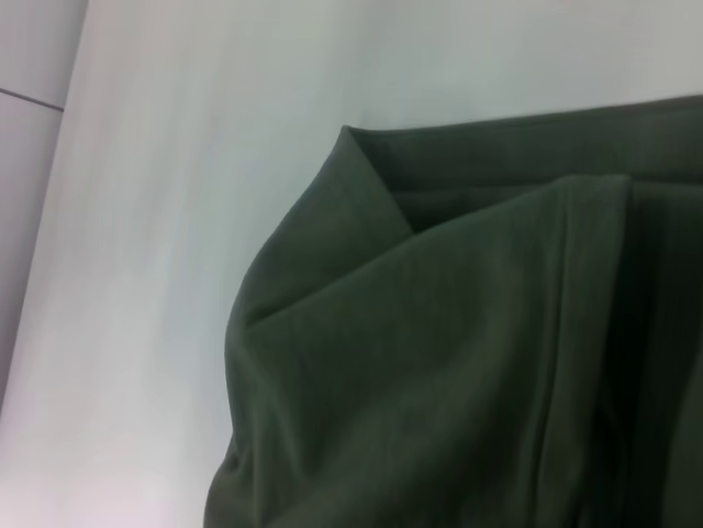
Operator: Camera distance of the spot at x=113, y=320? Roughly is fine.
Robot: 20 in.
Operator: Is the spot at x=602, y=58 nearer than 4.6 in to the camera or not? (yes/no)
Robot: No.
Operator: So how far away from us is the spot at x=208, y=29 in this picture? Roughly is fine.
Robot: 18 in.
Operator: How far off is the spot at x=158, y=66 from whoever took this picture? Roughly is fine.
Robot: 20 in.
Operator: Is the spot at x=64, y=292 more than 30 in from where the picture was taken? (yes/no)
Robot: No.
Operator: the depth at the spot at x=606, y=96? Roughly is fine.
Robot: 9 in.
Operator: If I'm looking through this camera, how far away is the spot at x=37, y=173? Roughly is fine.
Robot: 27 in.
